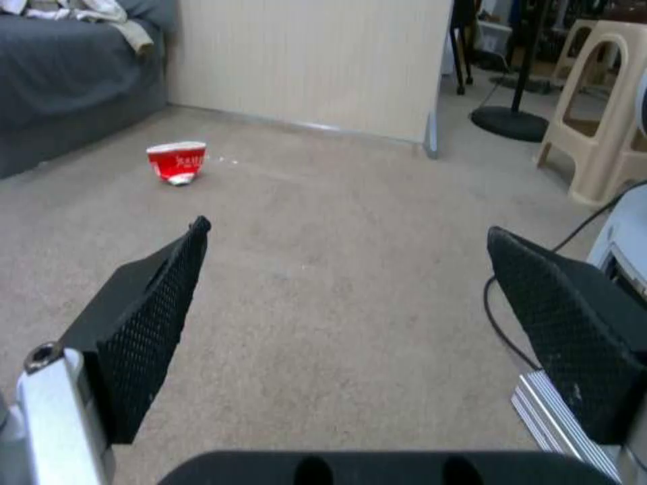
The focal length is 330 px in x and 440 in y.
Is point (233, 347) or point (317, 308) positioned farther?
point (317, 308)

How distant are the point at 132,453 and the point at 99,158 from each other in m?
0.880

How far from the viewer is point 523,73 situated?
1582 millimetres

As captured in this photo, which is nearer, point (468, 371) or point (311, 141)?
point (468, 371)

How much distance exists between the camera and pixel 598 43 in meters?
1.032

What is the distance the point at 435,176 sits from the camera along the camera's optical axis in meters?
1.123

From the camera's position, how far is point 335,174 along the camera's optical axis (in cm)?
106.2

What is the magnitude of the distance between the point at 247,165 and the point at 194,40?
2.024 ft

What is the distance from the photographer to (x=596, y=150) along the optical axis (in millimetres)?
1016

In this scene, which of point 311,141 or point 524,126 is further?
point 524,126

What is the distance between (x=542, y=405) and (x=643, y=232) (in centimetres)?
25.4

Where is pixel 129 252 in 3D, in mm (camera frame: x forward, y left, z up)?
(685, 410, -11)

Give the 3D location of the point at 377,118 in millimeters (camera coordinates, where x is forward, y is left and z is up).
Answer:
(1335, -218, 393)

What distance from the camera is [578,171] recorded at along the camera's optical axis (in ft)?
3.541

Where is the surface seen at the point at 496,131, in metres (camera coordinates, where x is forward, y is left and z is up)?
(1.561, -0.833, 0.415)

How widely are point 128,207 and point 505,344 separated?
87.6 centimetres

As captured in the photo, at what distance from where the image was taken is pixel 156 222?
77.8cm

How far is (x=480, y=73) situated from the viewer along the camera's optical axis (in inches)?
114.16

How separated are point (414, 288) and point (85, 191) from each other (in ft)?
2.815

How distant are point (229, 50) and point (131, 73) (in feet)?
1.243

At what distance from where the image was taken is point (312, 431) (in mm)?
424

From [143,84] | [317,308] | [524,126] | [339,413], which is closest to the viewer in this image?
[339,413]

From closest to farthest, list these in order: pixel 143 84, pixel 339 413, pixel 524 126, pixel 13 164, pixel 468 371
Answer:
pixel 339 413 < pixel 468 371 < pixel 13 164 < pixel 143 84 < pixel 524 126
